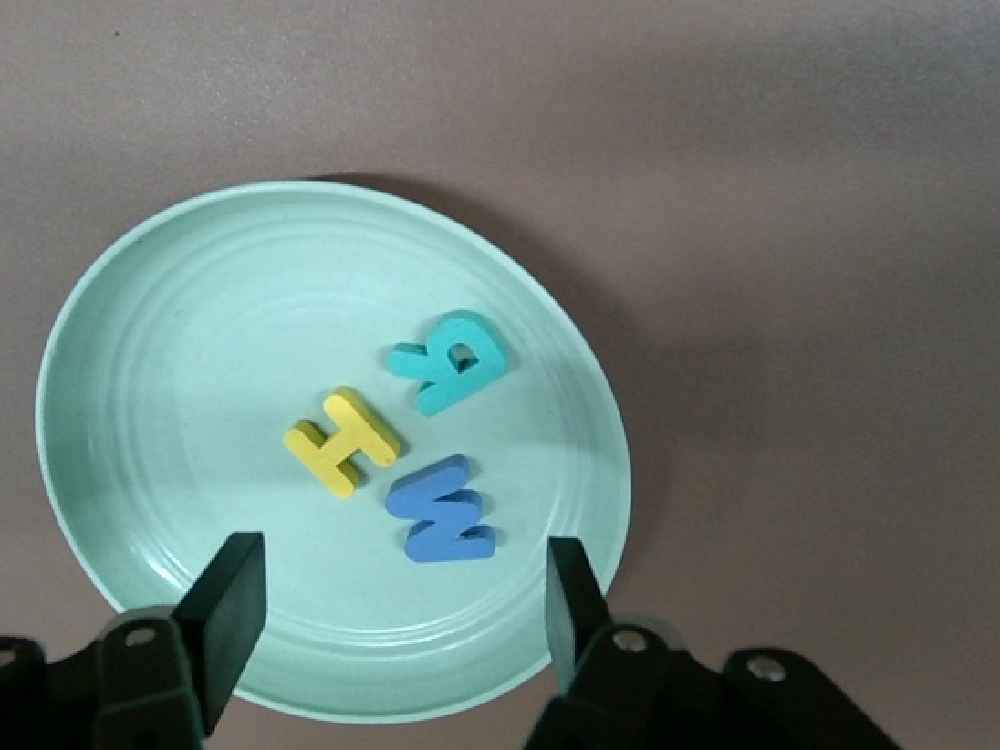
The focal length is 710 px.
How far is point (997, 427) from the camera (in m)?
0.225
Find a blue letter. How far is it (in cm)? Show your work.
Pixel: (447, 513)
Edge pixels: (421, 469), (455, 561)
Size in the image = sqrt((455 - 421)**2 + (561 - 469)**2) = 98 px
Actual size ~ 3.6 cm
Depth = focal length * actual size / size in the image = 710 * 3.6 / 98 = 26.1 cm
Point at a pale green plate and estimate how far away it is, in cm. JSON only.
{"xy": [152, 424], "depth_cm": 25.8}
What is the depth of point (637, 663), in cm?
10.7
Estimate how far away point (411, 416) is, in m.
0.244
